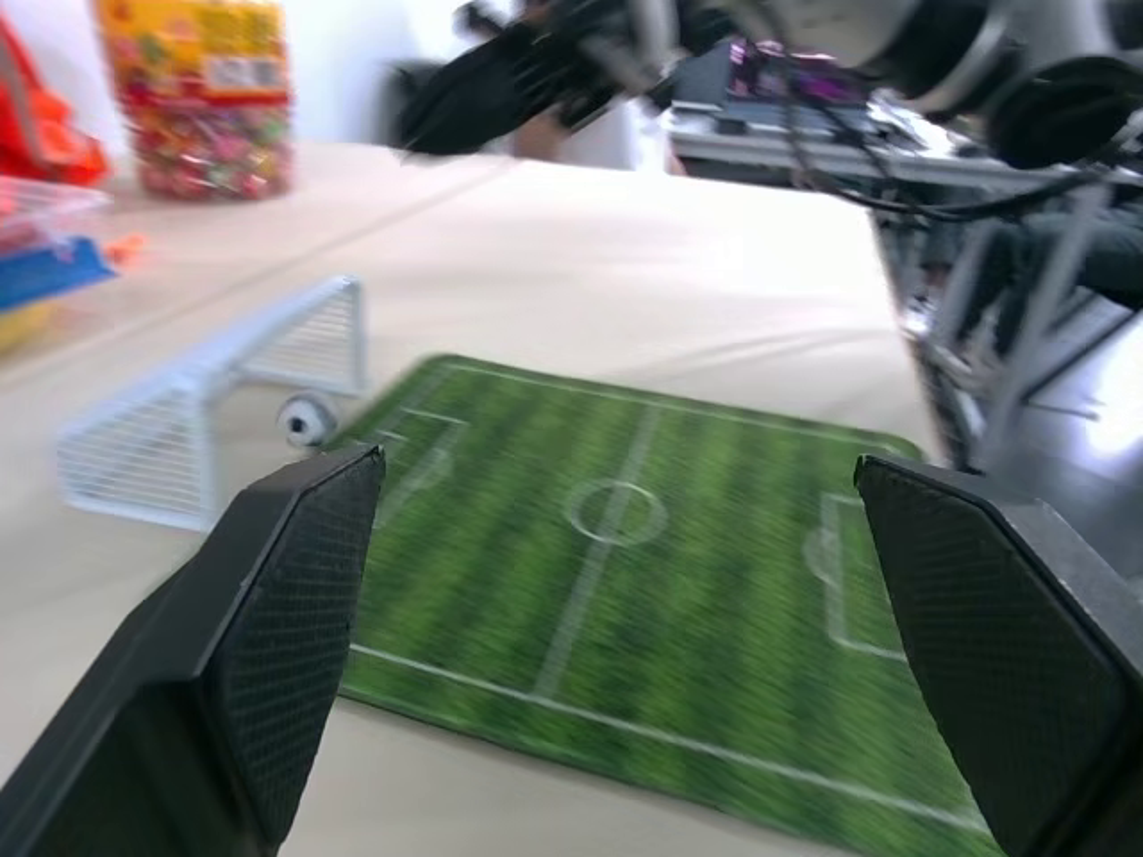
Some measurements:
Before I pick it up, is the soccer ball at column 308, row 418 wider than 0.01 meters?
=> Yes.
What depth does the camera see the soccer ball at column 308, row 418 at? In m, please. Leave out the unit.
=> 0.274
